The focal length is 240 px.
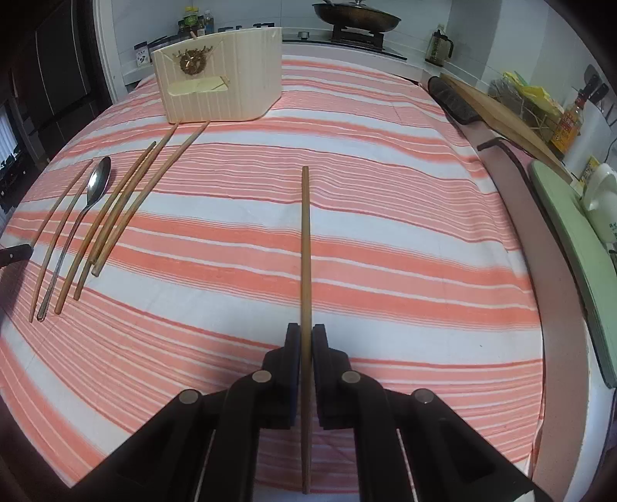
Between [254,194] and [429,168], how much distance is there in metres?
0.188

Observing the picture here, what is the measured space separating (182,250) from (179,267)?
1.4 cm

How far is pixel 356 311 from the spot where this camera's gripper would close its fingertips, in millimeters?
33

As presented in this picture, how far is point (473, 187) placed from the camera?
20.3cm

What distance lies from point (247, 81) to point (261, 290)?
0.243 meters

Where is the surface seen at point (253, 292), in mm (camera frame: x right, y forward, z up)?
(-32, 143, -16)

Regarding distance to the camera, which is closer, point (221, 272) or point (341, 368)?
point (341, 368)

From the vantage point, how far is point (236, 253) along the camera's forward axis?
6.15 inches

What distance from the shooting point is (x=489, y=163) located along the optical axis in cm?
21.2

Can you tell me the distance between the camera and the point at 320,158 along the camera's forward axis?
21.5cm

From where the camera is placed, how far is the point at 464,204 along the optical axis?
192 mm

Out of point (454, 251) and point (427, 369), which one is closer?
point (427, 369)

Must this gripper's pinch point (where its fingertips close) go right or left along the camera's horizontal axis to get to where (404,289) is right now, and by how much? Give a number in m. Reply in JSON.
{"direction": "right", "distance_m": 0.066}

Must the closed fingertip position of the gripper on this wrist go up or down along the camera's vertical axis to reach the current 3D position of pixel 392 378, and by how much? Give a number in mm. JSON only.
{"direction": "down", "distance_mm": 27}

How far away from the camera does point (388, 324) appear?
0.135m

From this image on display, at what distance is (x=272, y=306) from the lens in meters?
0.138

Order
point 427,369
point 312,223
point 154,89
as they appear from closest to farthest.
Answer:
point 427,369
point 312,223
point 154,89

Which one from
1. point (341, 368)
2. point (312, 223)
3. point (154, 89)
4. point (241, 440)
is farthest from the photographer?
point (154, 89)

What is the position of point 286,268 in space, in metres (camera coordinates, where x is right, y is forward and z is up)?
(-0.012, 0.152, -0.001)

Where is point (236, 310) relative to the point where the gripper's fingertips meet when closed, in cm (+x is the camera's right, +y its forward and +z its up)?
(-4.2, 0.6, 1.0)

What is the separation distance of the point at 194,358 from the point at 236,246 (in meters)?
0.079

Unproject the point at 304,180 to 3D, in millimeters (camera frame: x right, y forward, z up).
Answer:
(0, 194, 74)

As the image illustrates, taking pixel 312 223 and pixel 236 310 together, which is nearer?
pixel 236 310

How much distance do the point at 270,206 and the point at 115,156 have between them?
0.877 feet

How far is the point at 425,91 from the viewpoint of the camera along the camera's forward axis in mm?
388

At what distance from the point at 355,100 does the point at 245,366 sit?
1.264 ft

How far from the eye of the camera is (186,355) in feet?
0.390
